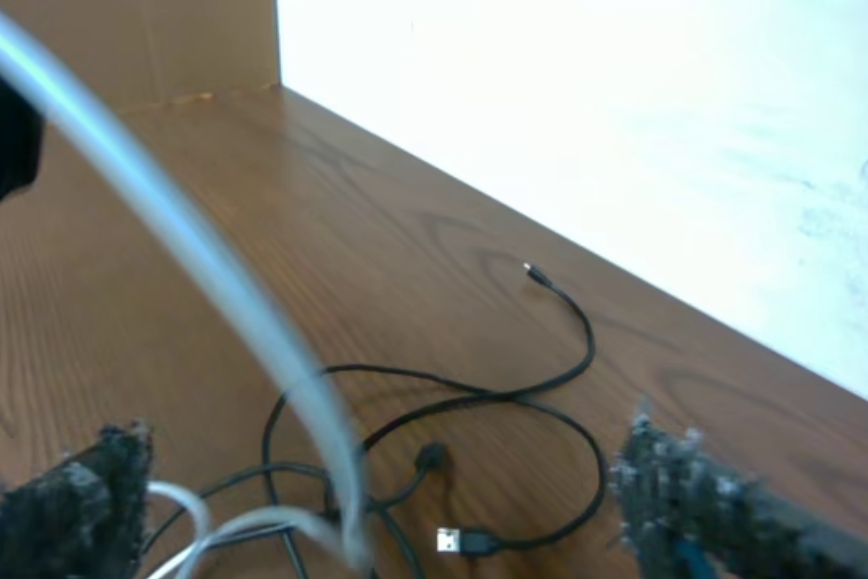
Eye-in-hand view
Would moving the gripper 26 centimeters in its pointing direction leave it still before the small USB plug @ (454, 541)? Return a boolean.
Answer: false
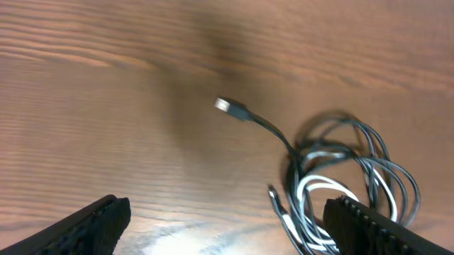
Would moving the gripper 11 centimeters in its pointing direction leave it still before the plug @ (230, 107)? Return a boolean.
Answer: true
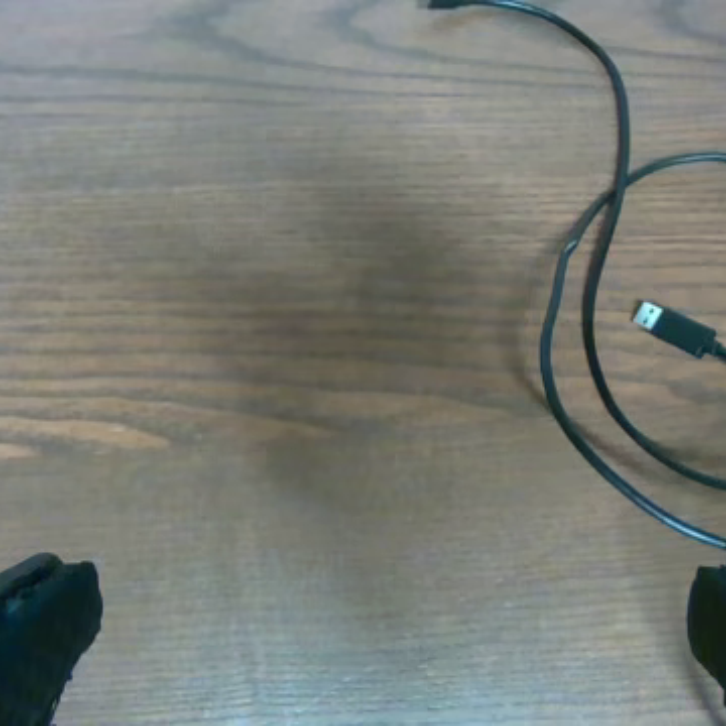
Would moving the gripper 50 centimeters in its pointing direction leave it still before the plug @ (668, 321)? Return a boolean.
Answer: false
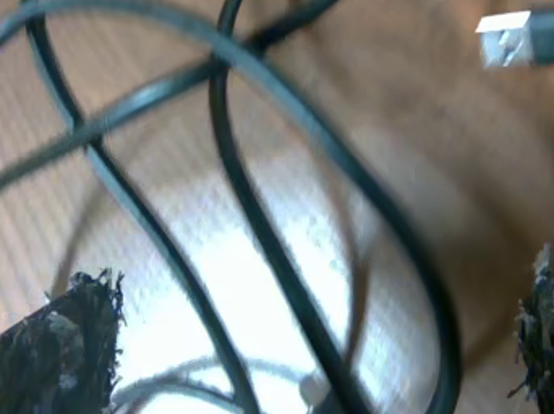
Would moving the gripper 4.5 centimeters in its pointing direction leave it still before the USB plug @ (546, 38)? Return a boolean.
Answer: true
